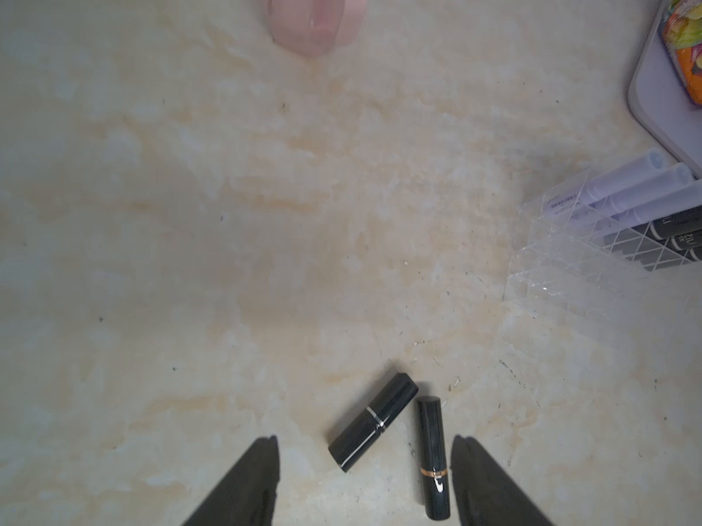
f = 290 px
Q: Estimate the distance from the camera to the black tube at pixel (432,466). Answer in mm. Digits only.
A: 212
Q: Does the black tube at pixel (432,466) lie left or right of the jaws?
A: right
